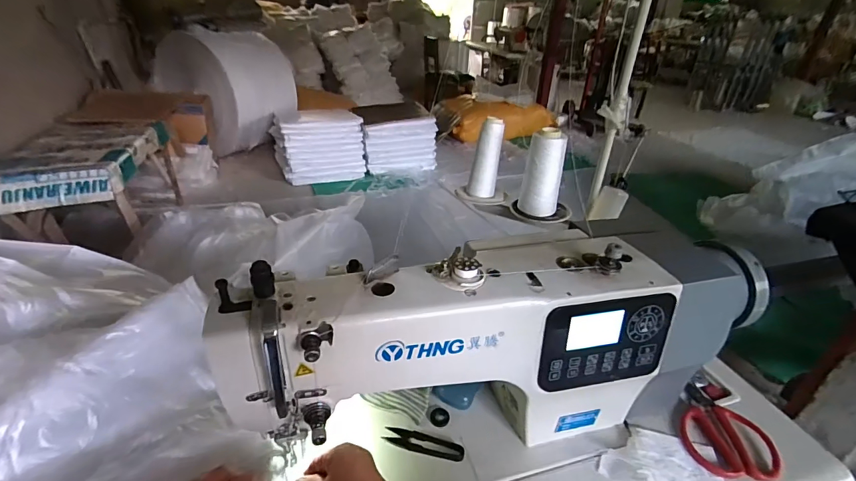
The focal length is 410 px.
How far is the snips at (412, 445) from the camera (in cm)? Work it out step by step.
Edge pixels: (381, 436), (464, 457)
Physical size ~ 10.3 cm
Size in pixels = sqrt((464 - 381)**2 + (457 - 436)**2) = 86 px
Depth = focal length * physical size / size in pixels = 410 * 10.3 / 86 = 49.1 cm
